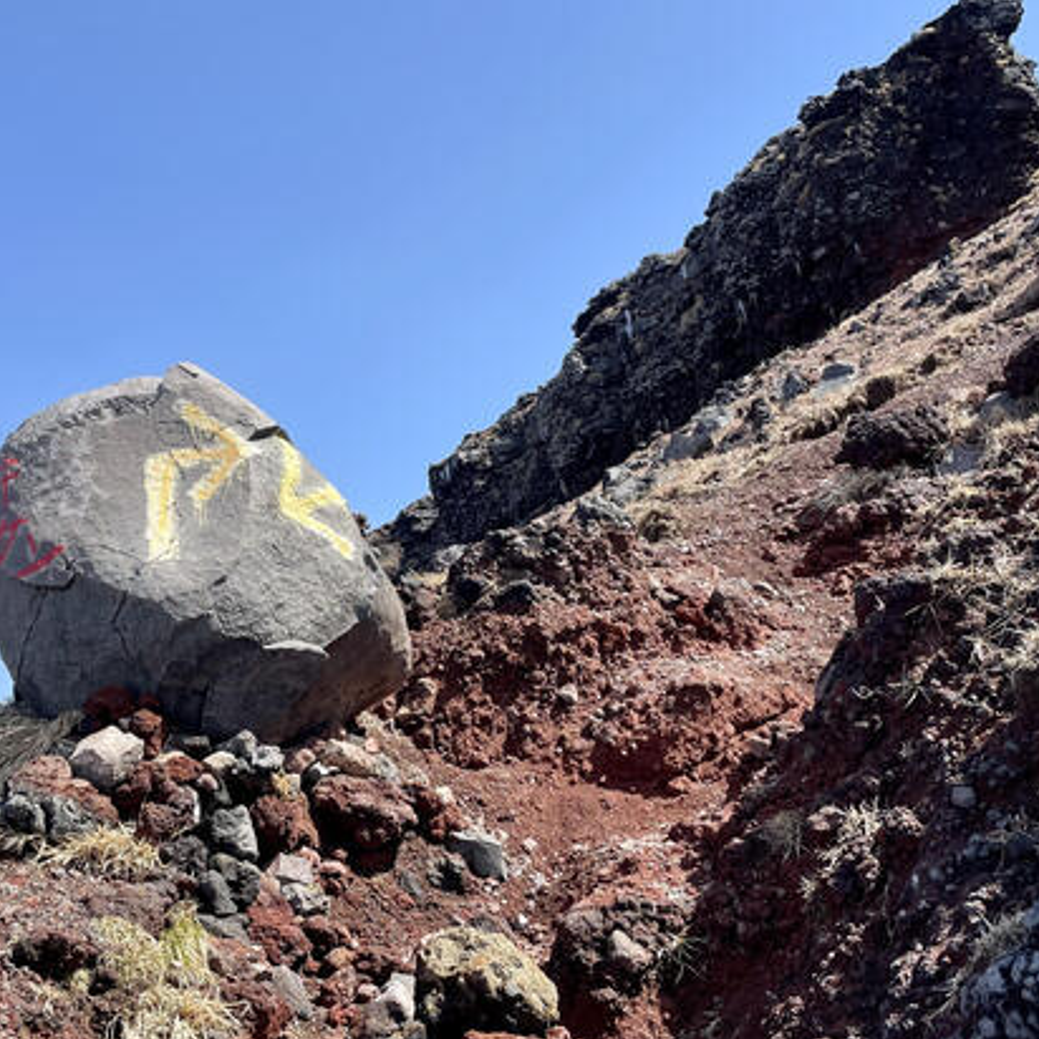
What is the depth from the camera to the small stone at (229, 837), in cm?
592.6
